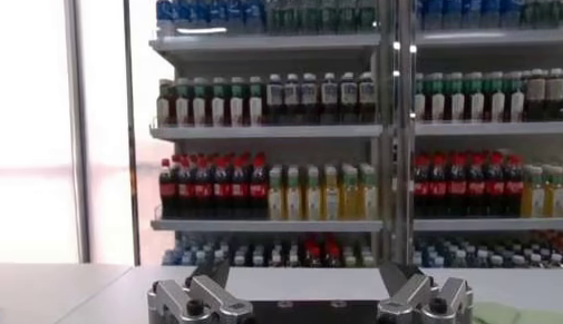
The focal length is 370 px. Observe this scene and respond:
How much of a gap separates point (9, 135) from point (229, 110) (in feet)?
4.842

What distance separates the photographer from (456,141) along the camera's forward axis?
5.349ft

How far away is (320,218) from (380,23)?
0.767m

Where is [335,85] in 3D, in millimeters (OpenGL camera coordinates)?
(199, 285, -1385)

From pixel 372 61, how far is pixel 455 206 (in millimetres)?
644

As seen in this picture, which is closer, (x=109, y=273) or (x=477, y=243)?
(x=109, y=273)

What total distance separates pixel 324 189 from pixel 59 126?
156.9cm

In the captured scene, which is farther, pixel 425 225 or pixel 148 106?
pixel 148 106

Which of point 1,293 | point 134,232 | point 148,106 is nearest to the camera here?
point 1,293

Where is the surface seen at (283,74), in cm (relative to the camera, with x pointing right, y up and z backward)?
(1.0, 39.6, -168.3)

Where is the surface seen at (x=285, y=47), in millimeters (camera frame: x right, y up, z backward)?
(17, 427, -1391)

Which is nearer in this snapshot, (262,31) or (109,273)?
(109,273)

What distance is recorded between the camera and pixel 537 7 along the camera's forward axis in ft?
4.468

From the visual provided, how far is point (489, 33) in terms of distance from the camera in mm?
1370

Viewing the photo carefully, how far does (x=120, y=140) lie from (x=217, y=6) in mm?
1011

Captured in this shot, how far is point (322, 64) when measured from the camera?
1.625 metres

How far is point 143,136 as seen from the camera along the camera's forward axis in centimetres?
194.7

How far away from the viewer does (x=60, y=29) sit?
6.577ft

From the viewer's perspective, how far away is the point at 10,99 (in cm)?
205.0

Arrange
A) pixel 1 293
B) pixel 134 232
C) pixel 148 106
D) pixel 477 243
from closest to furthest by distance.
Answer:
pixel 1 293
pixel 134 232
pixel 477 243
pixel 148 106

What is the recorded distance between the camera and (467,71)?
164.6 cm

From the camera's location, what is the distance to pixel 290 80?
1398 mm

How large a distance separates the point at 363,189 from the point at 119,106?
4.669 feet
